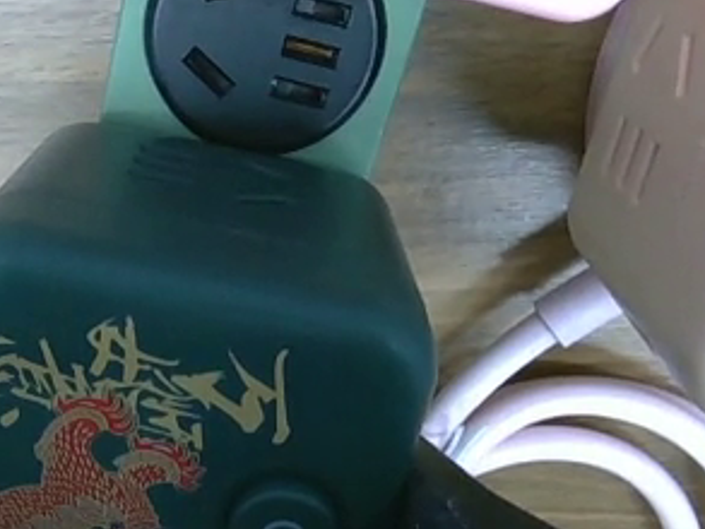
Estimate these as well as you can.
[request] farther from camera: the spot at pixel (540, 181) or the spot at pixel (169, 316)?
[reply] The spot at pixel (540, 181)
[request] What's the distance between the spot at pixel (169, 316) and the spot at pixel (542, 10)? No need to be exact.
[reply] 5cm
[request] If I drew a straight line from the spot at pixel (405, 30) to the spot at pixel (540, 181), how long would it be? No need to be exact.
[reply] 5cm
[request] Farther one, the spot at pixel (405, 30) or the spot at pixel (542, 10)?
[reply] The spot at pixel (405, 30)
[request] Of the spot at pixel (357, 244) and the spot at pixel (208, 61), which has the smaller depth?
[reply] The spot at pixel (357, 244)
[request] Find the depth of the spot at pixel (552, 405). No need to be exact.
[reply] 19cm
